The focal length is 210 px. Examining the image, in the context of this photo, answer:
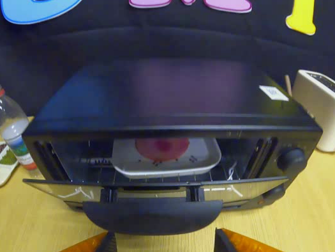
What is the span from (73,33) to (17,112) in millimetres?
409

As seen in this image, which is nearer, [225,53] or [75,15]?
[75,15]

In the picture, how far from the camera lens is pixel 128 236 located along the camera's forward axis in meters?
0.247

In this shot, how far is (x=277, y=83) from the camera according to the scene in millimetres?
725

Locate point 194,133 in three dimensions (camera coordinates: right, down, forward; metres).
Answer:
(0.023, 0.007, 0.177)

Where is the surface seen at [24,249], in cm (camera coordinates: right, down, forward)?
(-22.5, 20.9, 19.9)

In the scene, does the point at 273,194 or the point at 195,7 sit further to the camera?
the point at 195,7

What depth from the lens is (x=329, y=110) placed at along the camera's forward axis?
37.3 centimetres

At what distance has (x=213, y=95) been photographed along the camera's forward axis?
0.233 meters

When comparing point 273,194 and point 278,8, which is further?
point 278,8

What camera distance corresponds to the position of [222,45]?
62.6 centimetres

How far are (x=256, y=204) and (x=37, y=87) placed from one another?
2.575 ft

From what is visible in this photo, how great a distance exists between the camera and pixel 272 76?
708mm

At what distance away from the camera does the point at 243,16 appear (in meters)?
0.563

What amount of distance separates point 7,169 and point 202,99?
44.4 centimetres

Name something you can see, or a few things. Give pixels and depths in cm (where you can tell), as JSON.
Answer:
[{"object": "pale squarish plate", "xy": [167, 169]}, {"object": "small white label", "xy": [273, 92]}, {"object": "clear bottle", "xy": [10, 126]}, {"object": "cream toaster", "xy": [332, 107], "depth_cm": 36.1}, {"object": "oven", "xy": [171, 124]}]

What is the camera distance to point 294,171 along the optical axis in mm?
195

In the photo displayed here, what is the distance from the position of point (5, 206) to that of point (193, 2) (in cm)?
77.4
